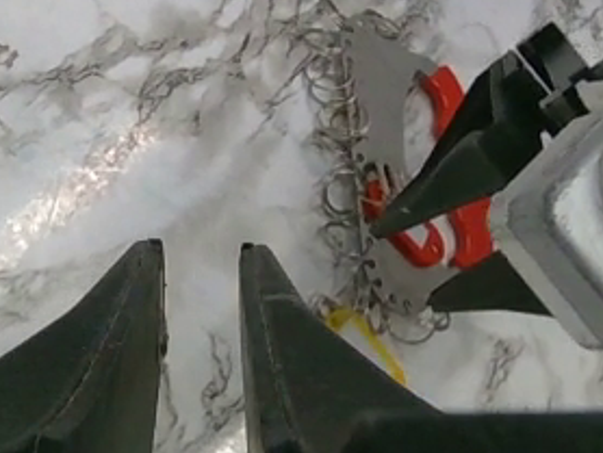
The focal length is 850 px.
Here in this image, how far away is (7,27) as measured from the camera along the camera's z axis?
0.32m

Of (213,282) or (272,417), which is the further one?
(213,282)

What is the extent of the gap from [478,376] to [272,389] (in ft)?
1.07

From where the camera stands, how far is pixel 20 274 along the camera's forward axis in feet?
0.96

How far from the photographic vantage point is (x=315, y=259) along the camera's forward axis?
0.37 metres

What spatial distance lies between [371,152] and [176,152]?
104mm

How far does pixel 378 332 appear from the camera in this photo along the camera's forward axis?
373 millimetres

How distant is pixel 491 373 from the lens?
15.88 inches

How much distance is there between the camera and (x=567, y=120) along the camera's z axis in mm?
225

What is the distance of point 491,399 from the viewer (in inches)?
15.65

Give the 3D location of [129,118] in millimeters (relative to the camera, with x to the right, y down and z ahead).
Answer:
(-70, -44, 339)

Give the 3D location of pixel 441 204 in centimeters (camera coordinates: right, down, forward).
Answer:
(4.7, -0.8, 29.4)

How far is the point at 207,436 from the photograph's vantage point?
31.4 cm

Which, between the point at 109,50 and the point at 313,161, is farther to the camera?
the point at 313,161

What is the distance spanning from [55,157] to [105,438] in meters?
0.25

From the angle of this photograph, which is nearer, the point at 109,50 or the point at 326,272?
the point at 109,50

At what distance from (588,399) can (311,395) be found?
38.3 centimetres

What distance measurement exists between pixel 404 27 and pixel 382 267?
0.472ft

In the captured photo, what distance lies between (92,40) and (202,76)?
51mm

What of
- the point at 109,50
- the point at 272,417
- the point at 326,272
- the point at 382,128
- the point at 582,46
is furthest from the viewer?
the point at 582,46

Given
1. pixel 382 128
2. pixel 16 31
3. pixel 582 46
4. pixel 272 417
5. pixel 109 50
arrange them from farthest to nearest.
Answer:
pixel 582 46 → pixel 382 128 → pixel 109 50 → pixel 16 31 → pixel 272 417

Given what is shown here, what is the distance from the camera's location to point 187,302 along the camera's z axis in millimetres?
327

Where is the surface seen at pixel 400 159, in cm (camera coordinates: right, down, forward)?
(4.7, -3.3, 41.6)
